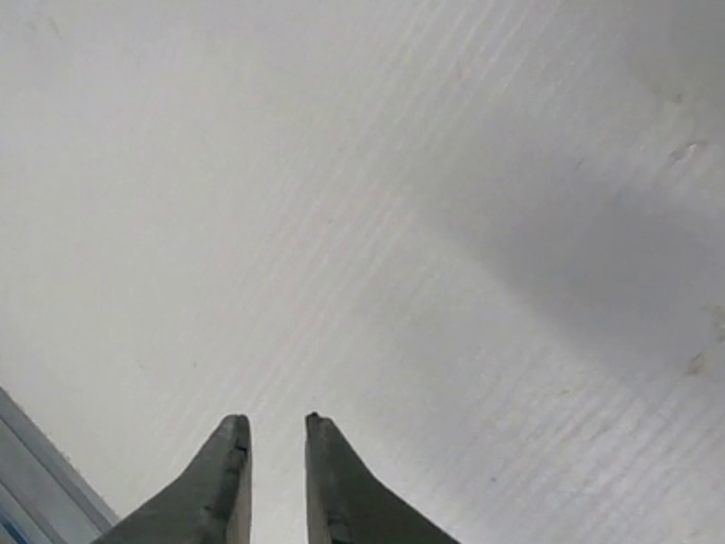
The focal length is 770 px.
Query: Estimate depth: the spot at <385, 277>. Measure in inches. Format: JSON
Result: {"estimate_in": 9.0}
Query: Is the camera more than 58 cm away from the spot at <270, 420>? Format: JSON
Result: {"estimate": false}
